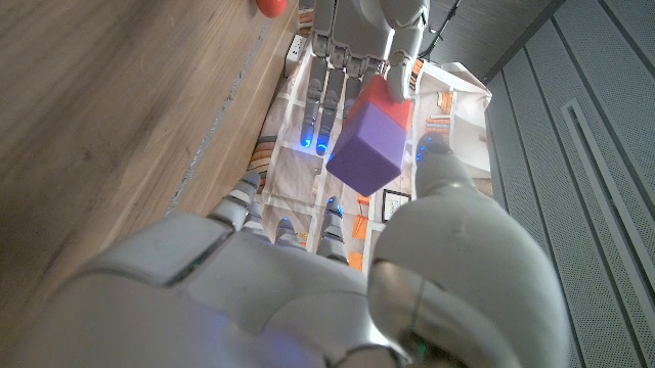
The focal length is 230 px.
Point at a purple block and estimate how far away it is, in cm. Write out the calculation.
Pixel: (370, 143)
Endpoints: (346, 182), (394, 123)
Apparent span = √((394 − 346)² + (182 − 123)²) = 76 px
Actual span ≈ 5.1 cm
Depth = focal length × actual span / apparent span = 230 × 5.1 / 76 = 15.4 cm
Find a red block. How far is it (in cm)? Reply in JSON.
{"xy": [384, 94], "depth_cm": 17.2}
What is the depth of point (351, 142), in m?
0.15
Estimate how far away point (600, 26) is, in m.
1.31
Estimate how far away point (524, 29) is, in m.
1.70
